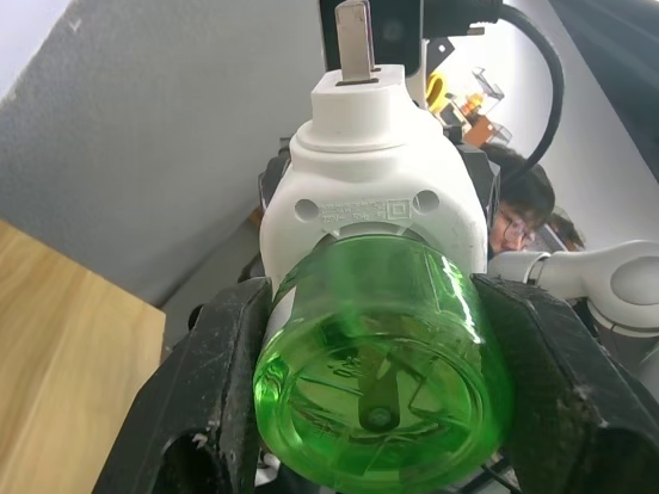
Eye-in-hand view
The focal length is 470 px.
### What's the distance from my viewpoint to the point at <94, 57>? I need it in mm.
576 millimetres

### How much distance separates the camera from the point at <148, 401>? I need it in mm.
63 millimetres

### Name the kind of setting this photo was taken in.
An indoor workspace or lab

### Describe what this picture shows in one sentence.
A black gripper holds a white plug-in device with a transparent green container of liquid, with a wooden surface on the left and a person wearing glasses in the background.

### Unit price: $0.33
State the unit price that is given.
$0.33

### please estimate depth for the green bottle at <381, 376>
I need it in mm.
76 millimetres

